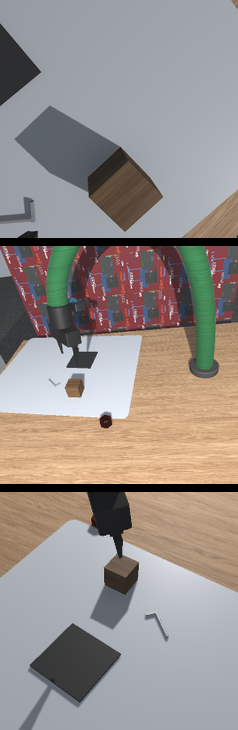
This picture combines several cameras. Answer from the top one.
Tell me how much farther the gripper must advance to line up with the cube at (122, 189).
Options: 8.4 centimeters | 5.4 centimeters
=> 8.4 centimeters
Which side of the fingers is the cube at (122, 189) on, and how far over?
=> 0.3 centimeters left.
Distance between end-effector fingertips and the hex key at (12, 220)?
Options: 4.0 centimeters | 8.1 centimeters | 16.3 centimeters
=> 16.3 centimeters
In the wrist camera, up or down from the end effector centerline, how far is the cube at (122, 189)?
=> 0.2 centimeters up.
